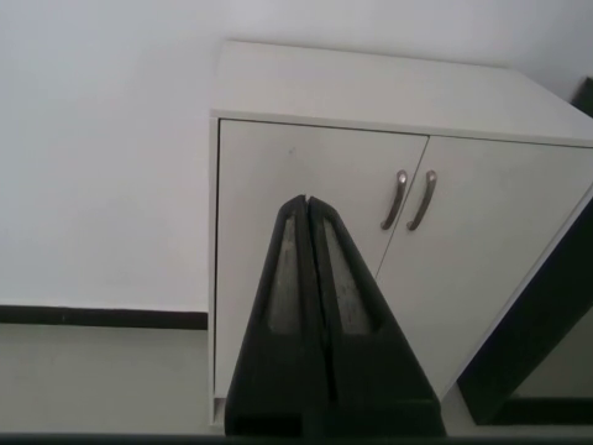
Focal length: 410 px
1. what depth is the spot at (184,415) at
Give it in centimeters.
85.6
2. Give the depth of the white cabinet at (374,235) relative to the camera. Give it in centimeters.
53.4
3. what depth is the spot at (583,177) at
Give it in centimeters.
51.0
4. what depth is the spot at (177,406) at
Give it in centimeters.
86.7
5. Say the depth of the spot at (379,169). Give it in centimeters.
46.8
6. How much larger is the depth of the spot at (536,331) than that of the spot at (419,57)? Give it in centimeters.
11.2
7. Does the spot at (292,83) lie beyond 40 cm of the camera?
yes
